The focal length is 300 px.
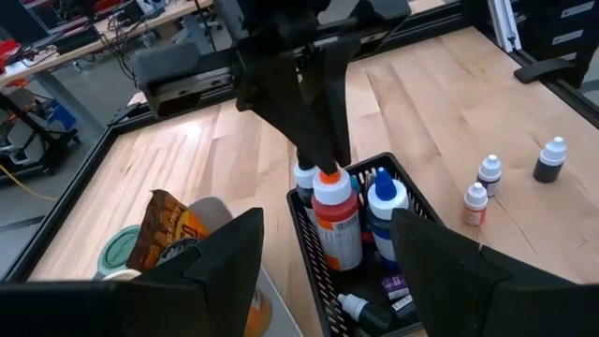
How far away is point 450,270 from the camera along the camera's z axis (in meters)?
0.072

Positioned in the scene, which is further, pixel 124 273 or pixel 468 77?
pixel 468 77

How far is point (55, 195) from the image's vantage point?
7.460 ft

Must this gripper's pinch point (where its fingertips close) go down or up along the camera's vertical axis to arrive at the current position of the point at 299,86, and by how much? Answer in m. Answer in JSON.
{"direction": "up", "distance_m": 0.070}

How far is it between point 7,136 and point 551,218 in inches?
125.80

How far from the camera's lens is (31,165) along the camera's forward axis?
2428 mm

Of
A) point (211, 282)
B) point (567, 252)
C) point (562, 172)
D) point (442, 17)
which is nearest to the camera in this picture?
point (211, 282)

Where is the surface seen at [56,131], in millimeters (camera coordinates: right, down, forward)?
(-2170, -350, 2651)

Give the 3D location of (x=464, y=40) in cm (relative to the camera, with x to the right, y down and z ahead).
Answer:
(26.8, -21.4, 49.4)

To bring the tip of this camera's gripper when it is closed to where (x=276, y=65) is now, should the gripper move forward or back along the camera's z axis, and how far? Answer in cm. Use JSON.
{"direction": "forward", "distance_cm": 6.0}

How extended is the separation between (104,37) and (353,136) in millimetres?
1928

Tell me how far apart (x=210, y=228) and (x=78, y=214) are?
325 millimetres

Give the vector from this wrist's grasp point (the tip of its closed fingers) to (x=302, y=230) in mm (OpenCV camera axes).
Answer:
(-9, 35, 167)

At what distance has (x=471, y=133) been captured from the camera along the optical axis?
35.6cm

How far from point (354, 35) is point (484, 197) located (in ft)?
0.566

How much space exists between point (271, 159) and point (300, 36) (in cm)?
26.1

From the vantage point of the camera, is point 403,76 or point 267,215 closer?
point 267,215

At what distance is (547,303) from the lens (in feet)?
0.155

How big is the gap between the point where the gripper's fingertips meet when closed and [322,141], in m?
0.088

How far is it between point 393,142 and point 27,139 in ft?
10.014

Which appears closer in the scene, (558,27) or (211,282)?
(211,282)

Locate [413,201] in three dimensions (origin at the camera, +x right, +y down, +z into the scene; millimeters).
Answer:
(96, 26, 260)

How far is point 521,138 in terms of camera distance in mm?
329

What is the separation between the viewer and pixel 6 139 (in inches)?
89.64

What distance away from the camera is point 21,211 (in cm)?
226.3

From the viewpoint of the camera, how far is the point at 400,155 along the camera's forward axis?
1.202 ft

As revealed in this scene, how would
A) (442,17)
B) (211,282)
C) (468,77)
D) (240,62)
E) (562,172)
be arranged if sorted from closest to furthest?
(211,282) < (240,62) < (562,172) < (468,77) < (442,17)
